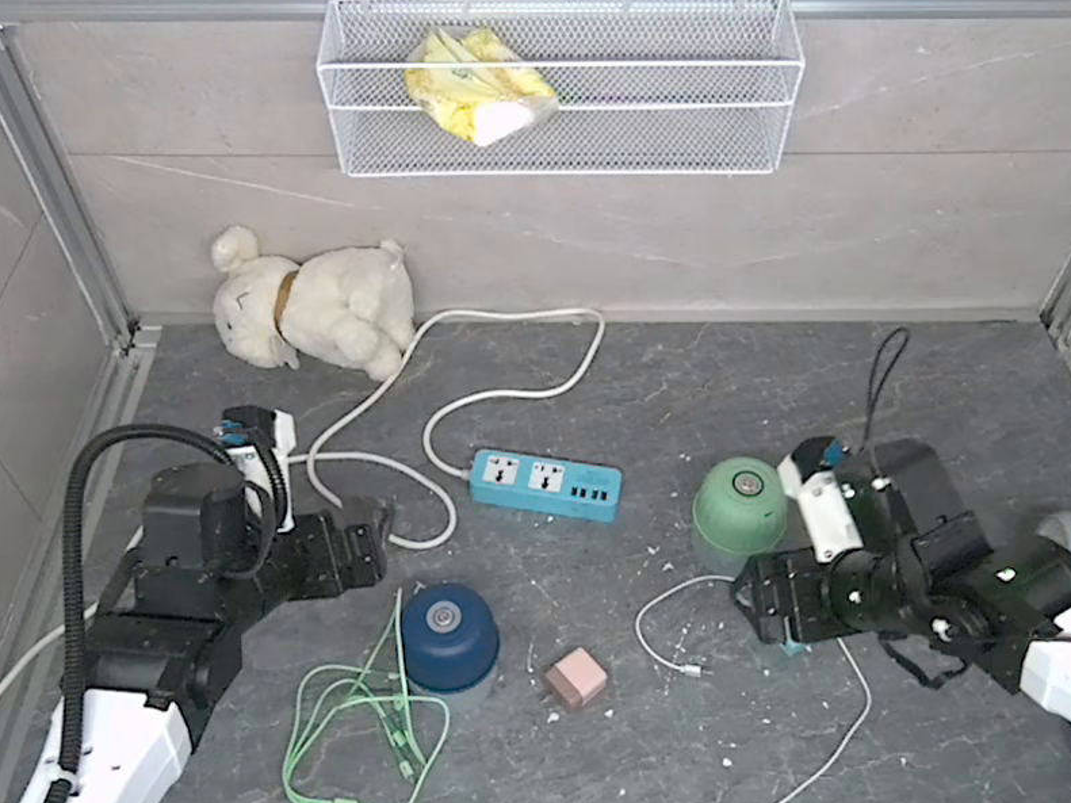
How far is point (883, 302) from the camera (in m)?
1.258
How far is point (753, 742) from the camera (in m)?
0.895
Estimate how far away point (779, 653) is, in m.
0.949
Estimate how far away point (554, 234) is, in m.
1.174
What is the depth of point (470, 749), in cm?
89.4
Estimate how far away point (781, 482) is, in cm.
77.0
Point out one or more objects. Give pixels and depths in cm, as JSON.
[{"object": "thin white USB cable", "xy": [848, 653], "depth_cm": 94.6}, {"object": "yellow crumpled bag", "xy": [475, 83], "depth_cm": 86.5}, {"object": "white wire mesh basket", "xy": [641, 71], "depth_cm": 92.8}, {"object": "cream plush toy", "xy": [363, 321], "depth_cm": 110.7}]
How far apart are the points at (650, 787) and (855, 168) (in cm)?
69.9
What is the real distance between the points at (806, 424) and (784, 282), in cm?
20.3
